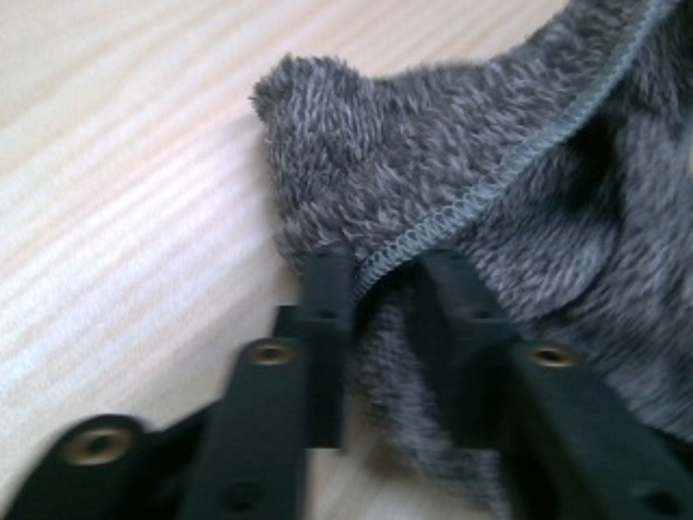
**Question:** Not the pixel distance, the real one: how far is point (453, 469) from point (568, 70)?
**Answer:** Best guess: 0.085 metres.

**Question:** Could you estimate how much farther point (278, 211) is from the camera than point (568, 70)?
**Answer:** Roughly 0.048 metres farther from the camera.

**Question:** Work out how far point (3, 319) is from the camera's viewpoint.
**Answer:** Around 0.116 metres.

